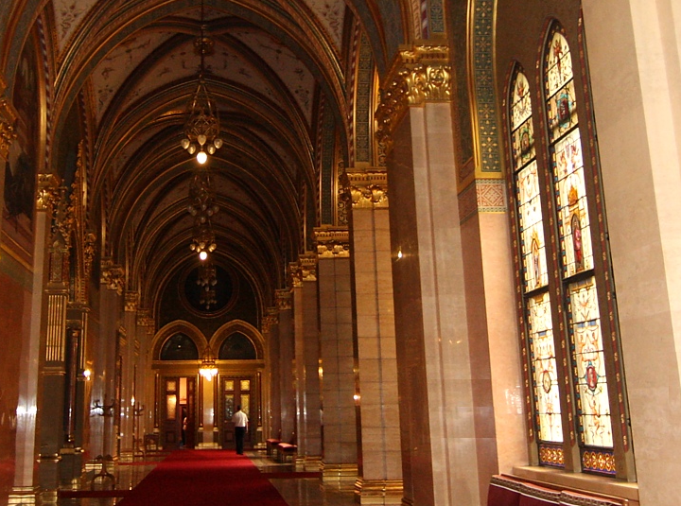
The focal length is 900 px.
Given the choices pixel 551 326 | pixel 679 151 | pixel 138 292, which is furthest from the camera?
pixel 138 292

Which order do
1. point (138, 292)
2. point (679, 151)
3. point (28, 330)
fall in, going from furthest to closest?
point (138, 292) > point (28, 330) > point (679, 151)

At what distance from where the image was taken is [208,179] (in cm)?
1828

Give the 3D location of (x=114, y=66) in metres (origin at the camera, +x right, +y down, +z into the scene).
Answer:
(-4.69, -3.89, 18.46)

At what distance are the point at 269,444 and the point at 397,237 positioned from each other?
22575 mm

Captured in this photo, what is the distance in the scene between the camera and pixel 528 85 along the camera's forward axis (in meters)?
7.94

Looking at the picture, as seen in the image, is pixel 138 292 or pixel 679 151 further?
pixel 138 292

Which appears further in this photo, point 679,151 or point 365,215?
point 365,215

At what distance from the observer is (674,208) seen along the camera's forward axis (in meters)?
4.22

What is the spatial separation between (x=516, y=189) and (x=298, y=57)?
29.5 ft

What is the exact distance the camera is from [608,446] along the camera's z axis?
6.74 meters

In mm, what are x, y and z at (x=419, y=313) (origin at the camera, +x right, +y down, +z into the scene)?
(817, 610, 9454)

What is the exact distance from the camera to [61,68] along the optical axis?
48.5ft

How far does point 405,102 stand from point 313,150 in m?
9.78

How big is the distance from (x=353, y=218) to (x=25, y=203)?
5.19 metres

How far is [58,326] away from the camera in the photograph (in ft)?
55.7

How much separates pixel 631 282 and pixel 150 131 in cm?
1961

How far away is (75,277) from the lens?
62.6ft

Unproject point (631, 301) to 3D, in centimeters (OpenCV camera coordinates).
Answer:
(144, 23, 452)

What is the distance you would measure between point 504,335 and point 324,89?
991cm

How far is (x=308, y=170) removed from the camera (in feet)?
65.7

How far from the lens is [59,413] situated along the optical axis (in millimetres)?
17952
